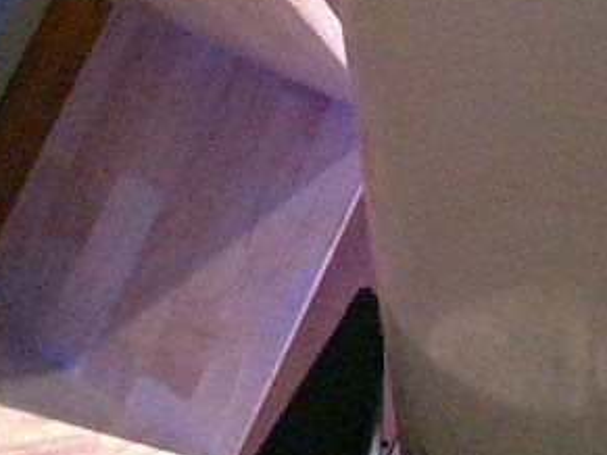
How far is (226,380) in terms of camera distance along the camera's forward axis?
2.494 ft

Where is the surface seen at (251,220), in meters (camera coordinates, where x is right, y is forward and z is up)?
(-0.047, 0.762, 0.008)

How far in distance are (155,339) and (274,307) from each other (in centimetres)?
11.3

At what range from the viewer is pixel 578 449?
0.07m

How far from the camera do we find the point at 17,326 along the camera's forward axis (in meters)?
0.79

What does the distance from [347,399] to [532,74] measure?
0.117ft

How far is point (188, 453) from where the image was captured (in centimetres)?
75.1

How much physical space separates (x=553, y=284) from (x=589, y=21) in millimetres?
21

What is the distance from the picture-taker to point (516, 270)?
2.64 inches

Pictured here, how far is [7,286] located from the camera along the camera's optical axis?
800 millimetres

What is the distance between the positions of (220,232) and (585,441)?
706 mm

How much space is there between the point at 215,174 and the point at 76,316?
0.602 ft

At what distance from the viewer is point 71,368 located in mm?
778

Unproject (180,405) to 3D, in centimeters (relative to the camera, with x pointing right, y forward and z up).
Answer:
(-10.9, 76.5, -15.7)

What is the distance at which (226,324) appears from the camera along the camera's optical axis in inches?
30.03

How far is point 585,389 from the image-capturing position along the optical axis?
0.216 ft

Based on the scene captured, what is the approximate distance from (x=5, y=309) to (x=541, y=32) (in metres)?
0.80

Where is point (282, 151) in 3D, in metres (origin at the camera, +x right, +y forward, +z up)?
(-0.019, 0.758, 0.070)
